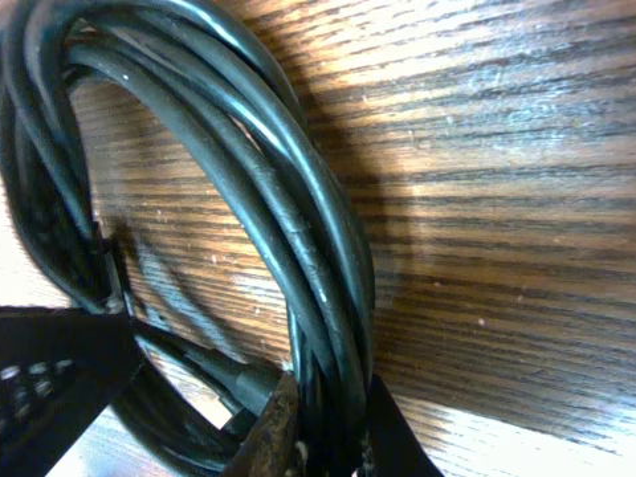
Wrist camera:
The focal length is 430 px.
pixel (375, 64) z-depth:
69mm.
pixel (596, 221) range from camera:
59mm.
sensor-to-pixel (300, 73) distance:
78mm.
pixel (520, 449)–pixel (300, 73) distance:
84mm.
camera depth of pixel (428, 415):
94mm.
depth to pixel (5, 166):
113mm.
